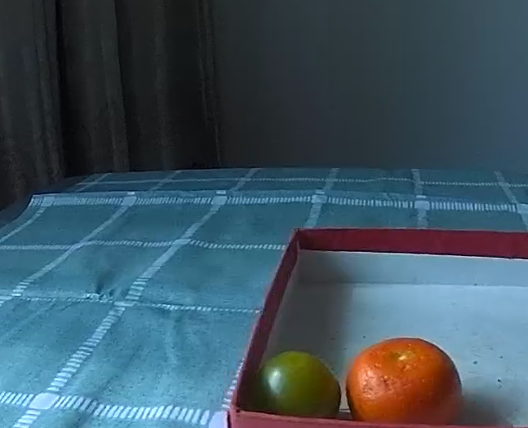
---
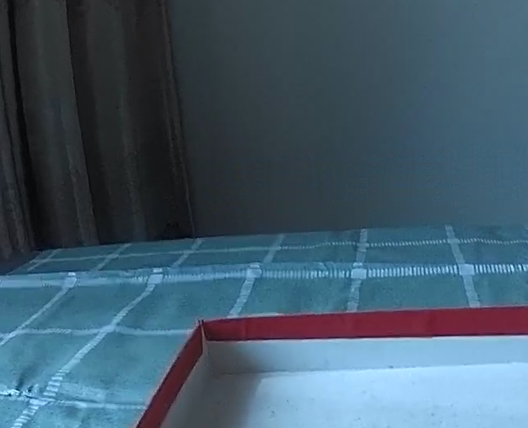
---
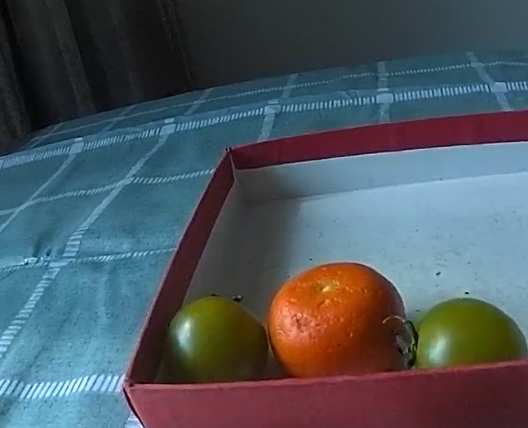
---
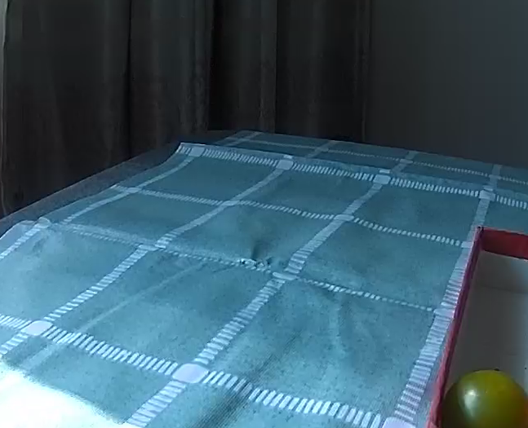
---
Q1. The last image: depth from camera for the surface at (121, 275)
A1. Roughly 33.5 centimetres.

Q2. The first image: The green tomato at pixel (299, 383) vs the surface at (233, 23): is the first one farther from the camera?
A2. No.

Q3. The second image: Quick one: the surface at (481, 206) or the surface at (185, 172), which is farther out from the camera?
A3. The surface at (185, 172), by depth.

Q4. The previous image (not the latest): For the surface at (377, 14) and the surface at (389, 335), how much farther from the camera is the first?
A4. The surface at (377, 14) is 96.7 centimetres farther back.

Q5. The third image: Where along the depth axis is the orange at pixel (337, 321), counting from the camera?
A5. Approximately 17.8 centimetres.

